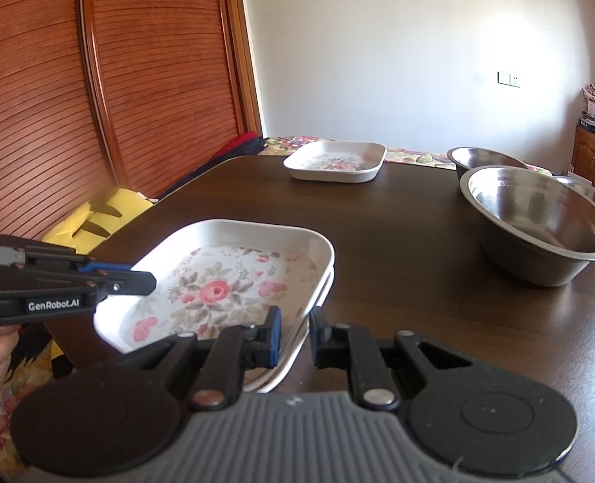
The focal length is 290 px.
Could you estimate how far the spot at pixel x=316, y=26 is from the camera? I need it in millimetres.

about 1682 millimetres

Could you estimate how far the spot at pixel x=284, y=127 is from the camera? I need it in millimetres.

about 2278 millimetres

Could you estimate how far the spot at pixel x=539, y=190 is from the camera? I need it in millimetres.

about 231 millimetres

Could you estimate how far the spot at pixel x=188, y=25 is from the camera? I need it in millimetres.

about 865 millimetres

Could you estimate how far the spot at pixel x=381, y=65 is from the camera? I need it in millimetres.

about 1678 millimetres

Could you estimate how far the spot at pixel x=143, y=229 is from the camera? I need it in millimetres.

about 353 millimetres

